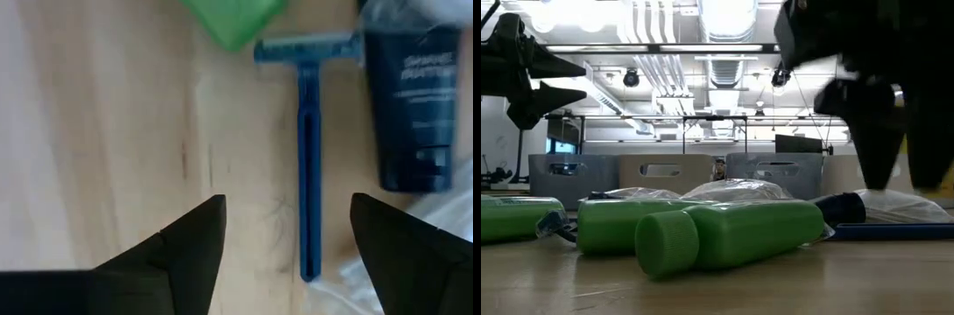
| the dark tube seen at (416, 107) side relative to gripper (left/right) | right |
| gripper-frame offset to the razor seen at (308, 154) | 1 cm to the right, 1 cm up and 3 cm forward |
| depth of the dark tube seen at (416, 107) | 11 cm |
